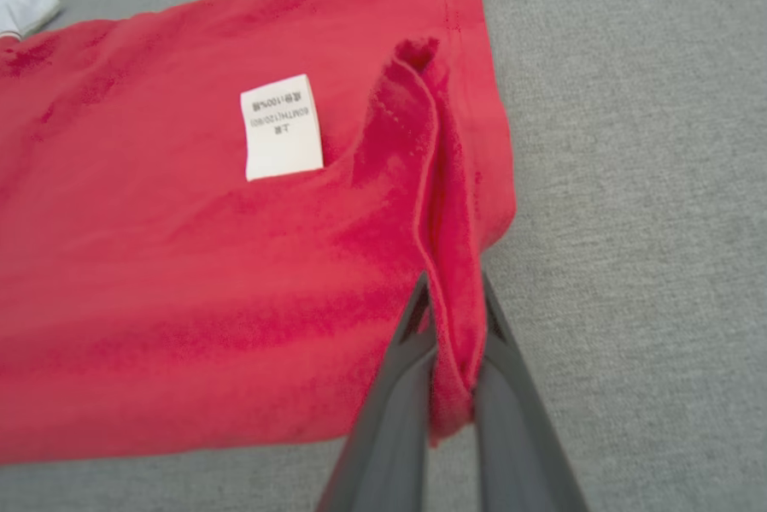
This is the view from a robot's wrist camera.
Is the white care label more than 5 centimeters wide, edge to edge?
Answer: Nope.
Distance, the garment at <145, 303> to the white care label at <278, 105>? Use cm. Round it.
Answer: Approx. 9 centimeters.
